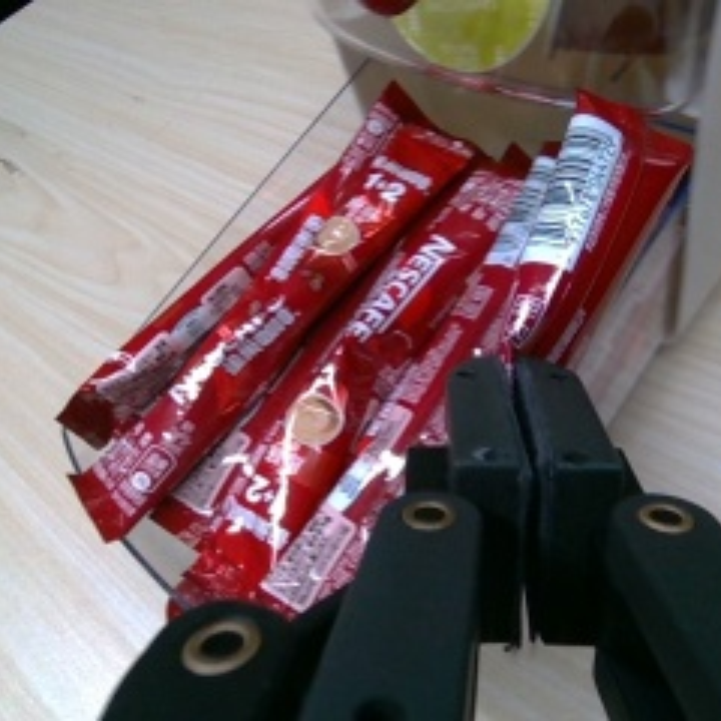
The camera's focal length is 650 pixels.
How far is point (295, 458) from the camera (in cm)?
16.9
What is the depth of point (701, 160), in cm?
15.0
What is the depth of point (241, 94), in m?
0.378
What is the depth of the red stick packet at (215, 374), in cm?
18.7
